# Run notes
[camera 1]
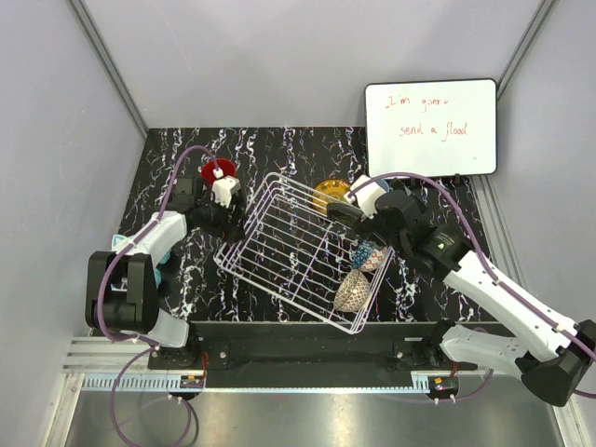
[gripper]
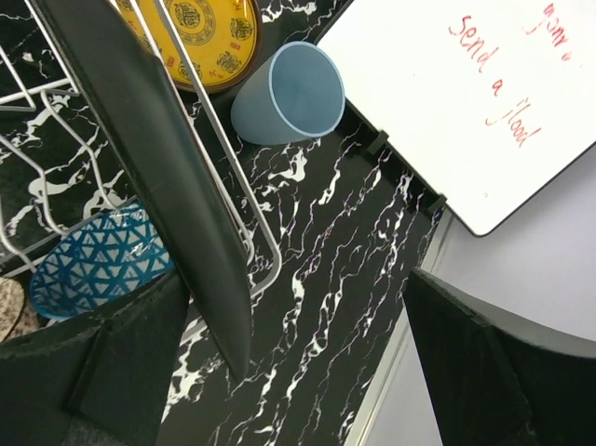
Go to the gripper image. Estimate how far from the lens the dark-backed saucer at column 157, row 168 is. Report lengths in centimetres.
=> roughly 10.5 cm
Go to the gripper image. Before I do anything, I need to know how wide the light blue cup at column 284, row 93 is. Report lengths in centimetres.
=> roughly 7.7 cm
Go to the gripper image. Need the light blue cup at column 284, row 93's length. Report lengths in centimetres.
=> roughly 11.2 cm
